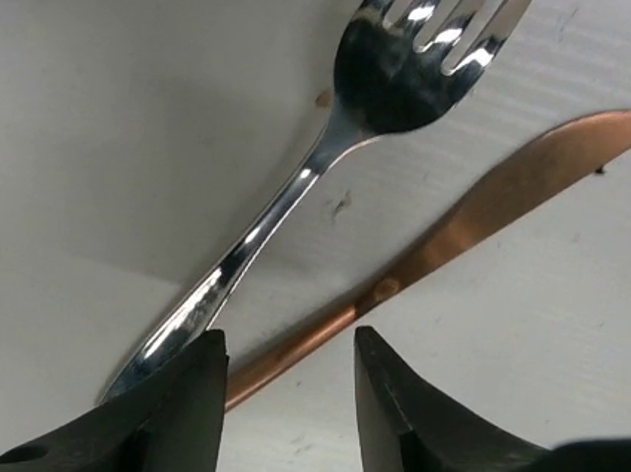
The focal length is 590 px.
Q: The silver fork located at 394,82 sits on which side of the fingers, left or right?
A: From what I can see, right.
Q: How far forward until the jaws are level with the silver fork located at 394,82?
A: The silver fork located at 394,82: 3.0 centimetres.
